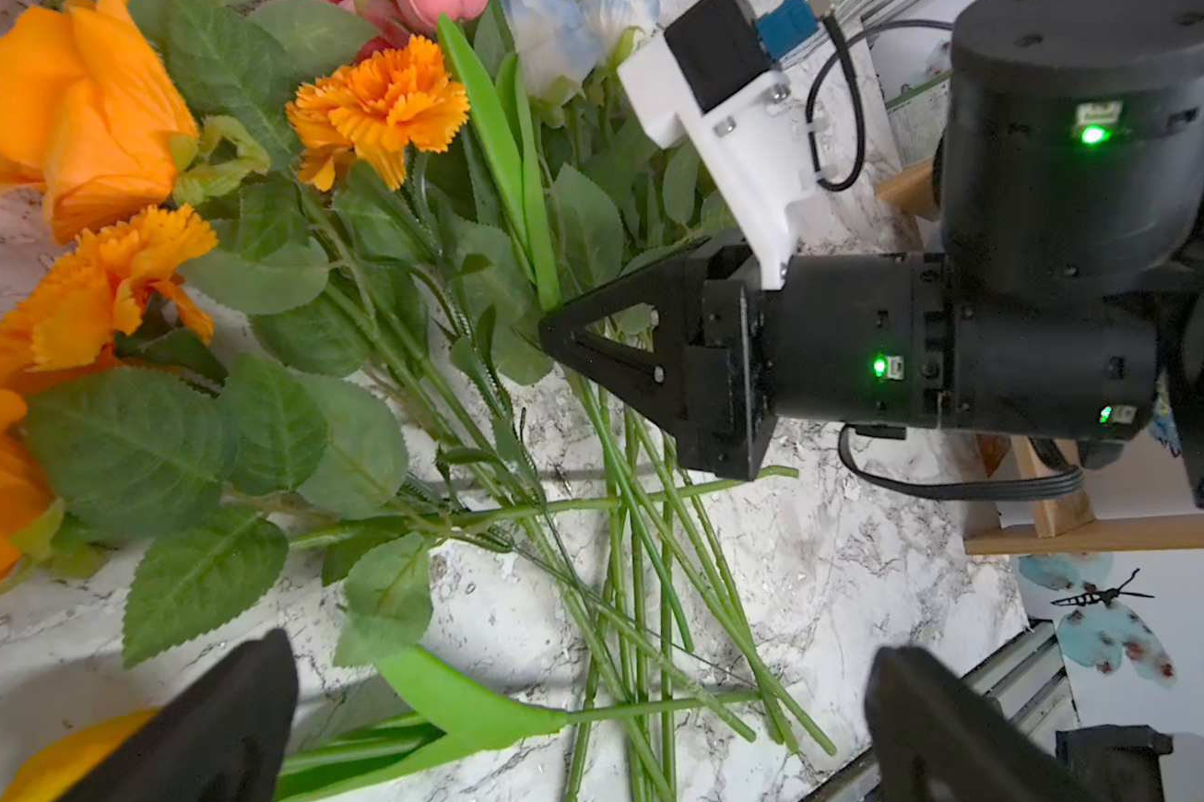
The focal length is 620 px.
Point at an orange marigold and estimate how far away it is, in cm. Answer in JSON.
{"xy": [389, 100], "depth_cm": 21.6}
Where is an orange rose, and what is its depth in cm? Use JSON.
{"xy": [76, 112], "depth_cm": 17.9}
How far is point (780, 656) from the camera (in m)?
0.378
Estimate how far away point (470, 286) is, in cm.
24.7
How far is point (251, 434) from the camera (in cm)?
17.8
